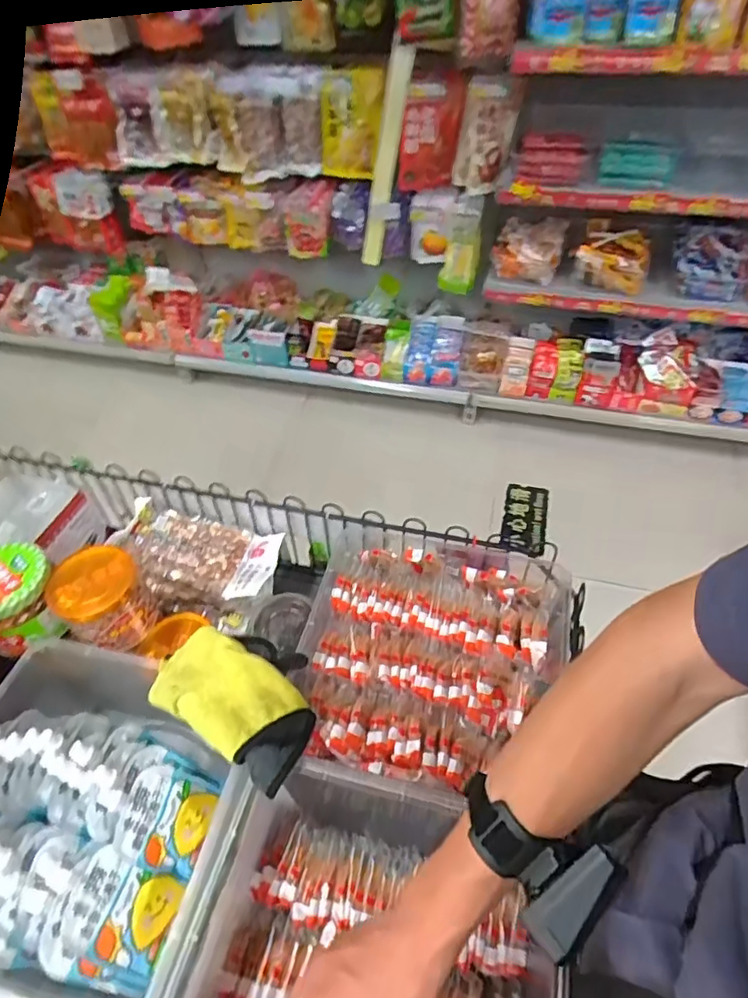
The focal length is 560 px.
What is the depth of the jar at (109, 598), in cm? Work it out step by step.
Opposite edges: (65, 559), (144, 638)
True span ≈ 13.5 cm
Apparent span = √((144 − 65)² + (638 − 559)²) = 112 px
Depth = focal length × true span / apparent span = 560 × 13.5 / 112 = 67.5 cm
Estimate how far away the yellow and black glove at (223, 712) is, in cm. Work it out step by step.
Opposite edges: (164, 660), (296, 765)
True span ≈ 17.6 cm
Apparent span = √((296 − 164)² + (765 − 660)²) = 169 px
Depth = focal length × true span / apparent span = 560 × 17.6 / 169 = 58.3 cm
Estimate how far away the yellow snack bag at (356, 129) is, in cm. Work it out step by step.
Opposite edges: (352, 67), (352, 178)
True span ≈ 28.3 cm
Apparent span = 178 − 67 = 111 px
Depth = focal length × true span / apparent span = 560 × 28.3 / 111 = 142.8 cm
